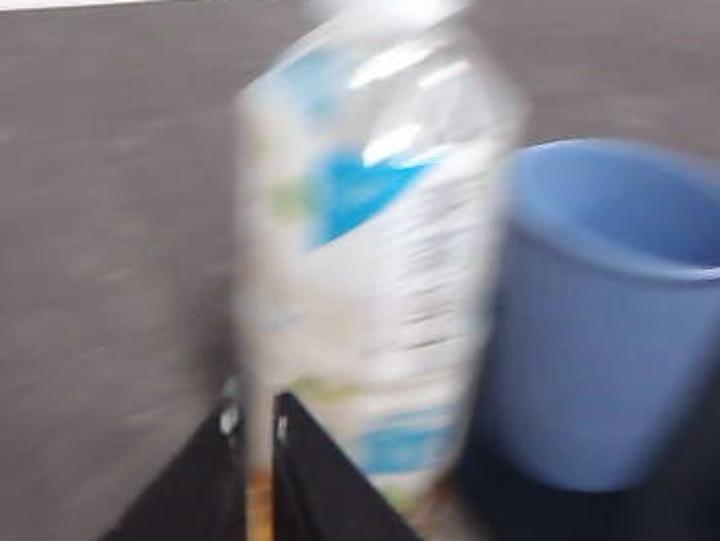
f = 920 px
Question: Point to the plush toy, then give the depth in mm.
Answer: no plush toy in view

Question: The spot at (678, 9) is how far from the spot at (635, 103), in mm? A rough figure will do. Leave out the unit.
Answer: 220

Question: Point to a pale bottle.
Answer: (378, 221)

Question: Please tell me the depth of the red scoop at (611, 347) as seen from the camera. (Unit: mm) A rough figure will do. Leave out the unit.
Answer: not in this picture

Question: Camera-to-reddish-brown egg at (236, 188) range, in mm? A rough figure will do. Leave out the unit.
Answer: not visible

